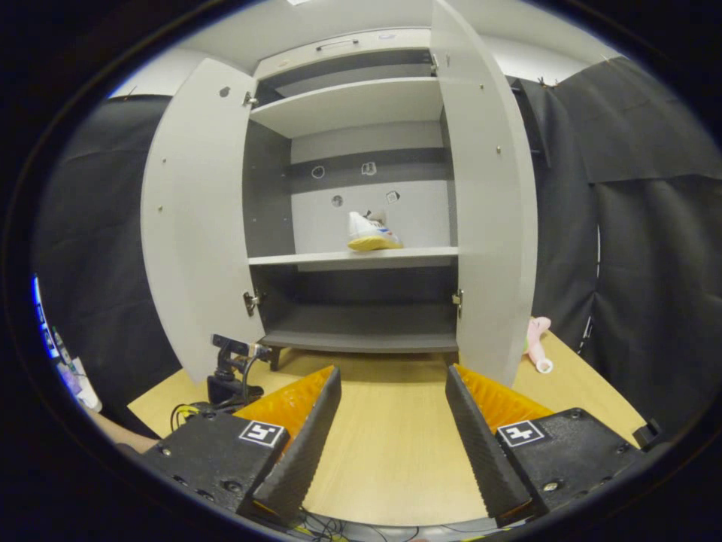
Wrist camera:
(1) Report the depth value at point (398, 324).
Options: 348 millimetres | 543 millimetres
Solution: 543 millimetres
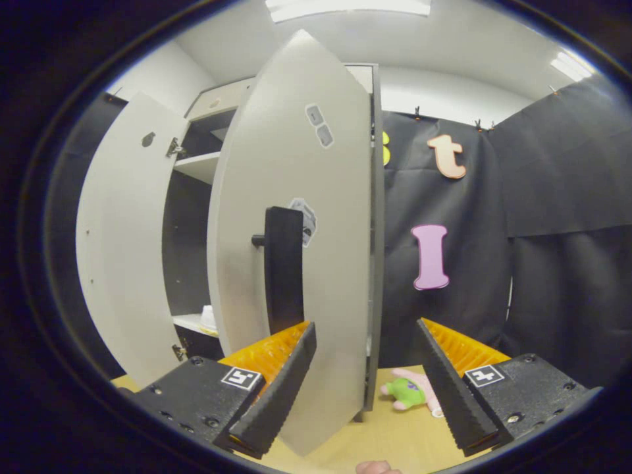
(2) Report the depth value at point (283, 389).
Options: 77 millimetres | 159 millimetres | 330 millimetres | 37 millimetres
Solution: 77 millimetres
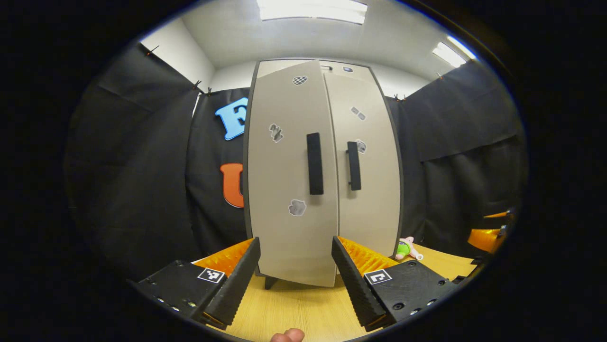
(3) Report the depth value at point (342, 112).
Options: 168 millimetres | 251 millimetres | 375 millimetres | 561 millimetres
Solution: 375 millimetres
